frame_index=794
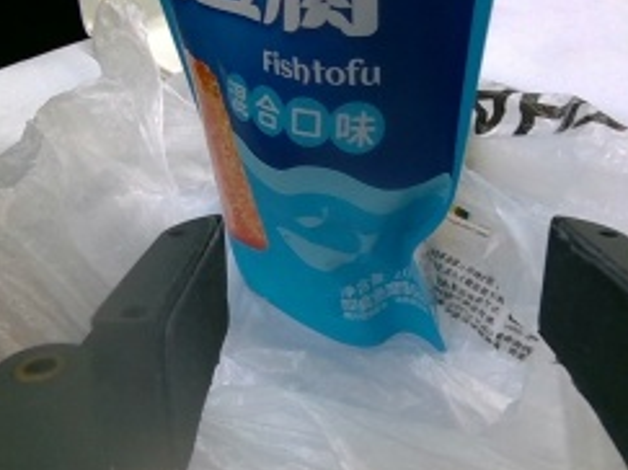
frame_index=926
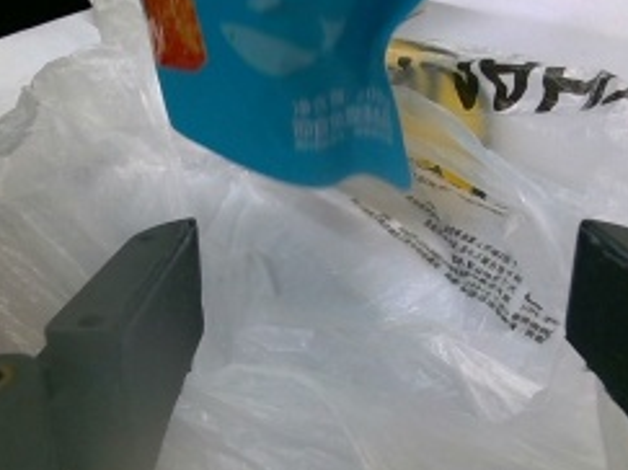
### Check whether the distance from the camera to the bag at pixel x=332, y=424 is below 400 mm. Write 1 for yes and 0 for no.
1

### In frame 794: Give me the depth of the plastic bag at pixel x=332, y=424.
The camera is 200 mm from the plastic bag at pixel x=332, y=424.

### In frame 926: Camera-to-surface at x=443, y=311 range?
Roughly 210 mm from the viewpoint.

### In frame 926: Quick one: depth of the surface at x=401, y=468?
The surface at x=401, y=468 sits about 176 mm away.

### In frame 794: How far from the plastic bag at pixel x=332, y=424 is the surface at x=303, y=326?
Estimated: 45 mm.

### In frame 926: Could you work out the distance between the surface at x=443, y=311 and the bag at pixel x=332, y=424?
Approximately 59 mm.

